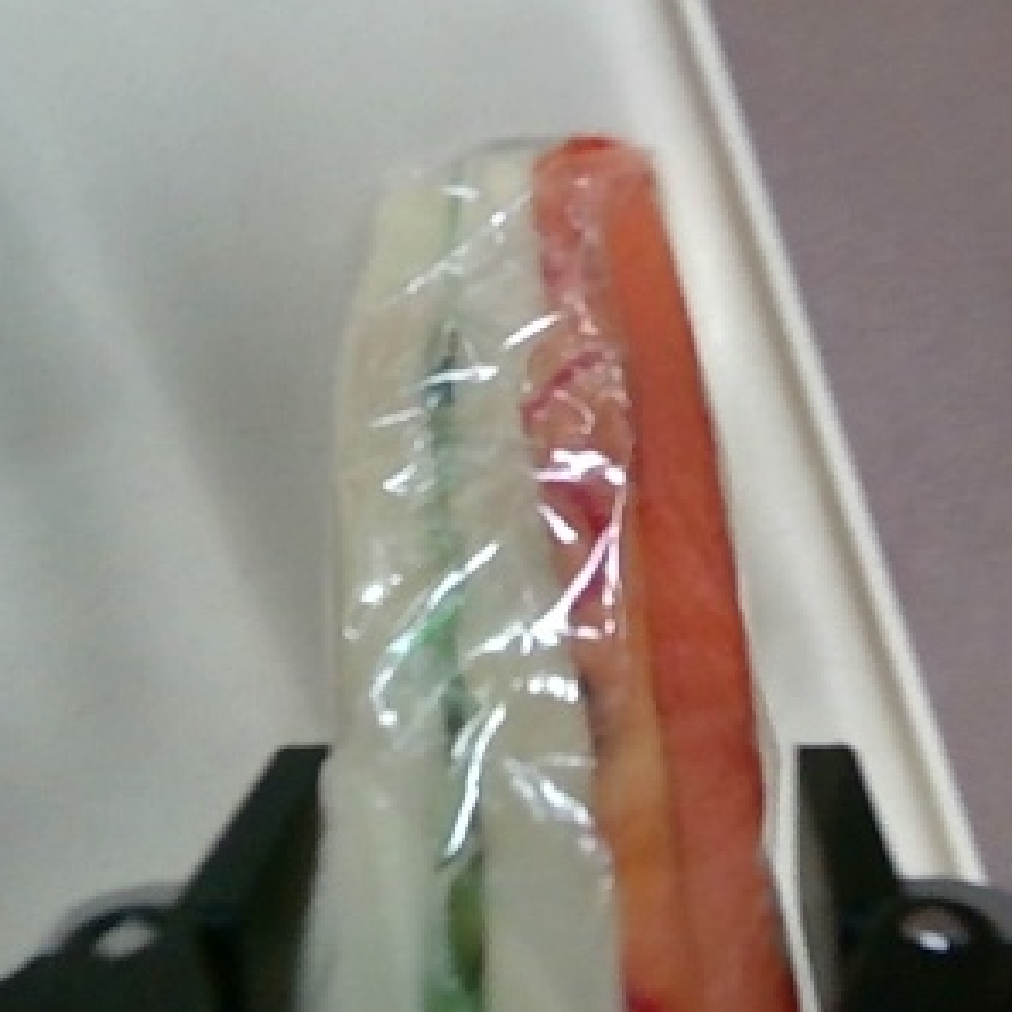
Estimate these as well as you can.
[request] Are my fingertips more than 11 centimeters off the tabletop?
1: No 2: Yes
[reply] 1
